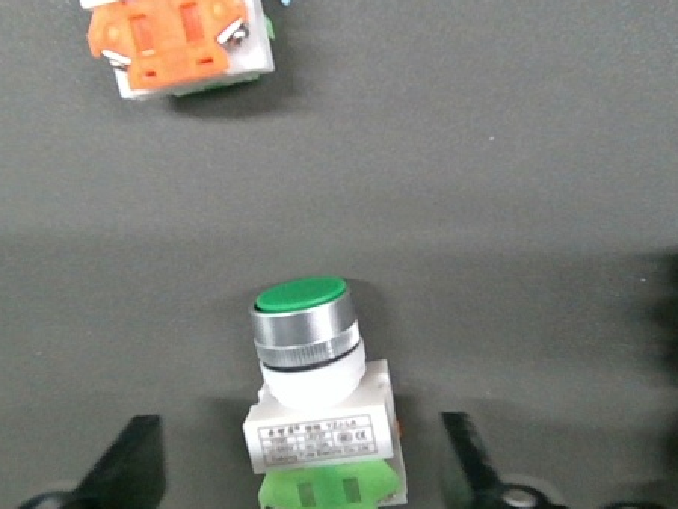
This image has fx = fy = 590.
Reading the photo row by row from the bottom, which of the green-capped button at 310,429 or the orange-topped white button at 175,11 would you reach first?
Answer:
the green-capped button
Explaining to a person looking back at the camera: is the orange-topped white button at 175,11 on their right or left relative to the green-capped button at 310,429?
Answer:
right
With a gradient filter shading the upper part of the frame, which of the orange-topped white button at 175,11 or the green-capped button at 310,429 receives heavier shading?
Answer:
the orange-topped white button
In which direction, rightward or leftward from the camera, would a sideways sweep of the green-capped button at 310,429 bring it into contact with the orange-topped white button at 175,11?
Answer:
leftward
